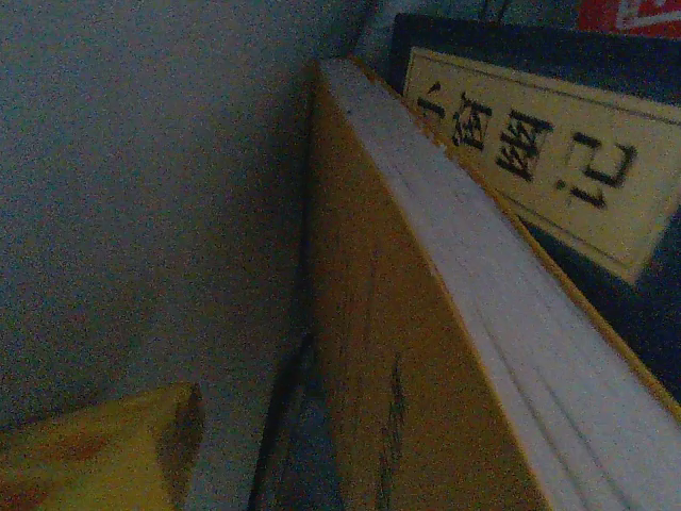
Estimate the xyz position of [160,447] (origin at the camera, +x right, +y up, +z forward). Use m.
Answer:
(-0.032, -0.035, 0.075)

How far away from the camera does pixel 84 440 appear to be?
0.236 ft

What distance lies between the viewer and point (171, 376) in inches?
4.70

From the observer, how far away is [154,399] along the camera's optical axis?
0.267 ft

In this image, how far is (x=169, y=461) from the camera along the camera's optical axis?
8.0cm

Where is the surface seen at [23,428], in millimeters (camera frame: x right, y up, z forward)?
(-53, -29, 70)

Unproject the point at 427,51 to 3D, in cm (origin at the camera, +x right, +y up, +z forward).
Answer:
(2.8, 6.5, 13.2)

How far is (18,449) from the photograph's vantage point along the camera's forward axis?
0.210 ft

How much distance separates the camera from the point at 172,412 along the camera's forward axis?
8.0cm

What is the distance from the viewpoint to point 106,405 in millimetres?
78

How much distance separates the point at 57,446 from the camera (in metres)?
0.069

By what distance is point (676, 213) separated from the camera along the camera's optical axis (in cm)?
7.0
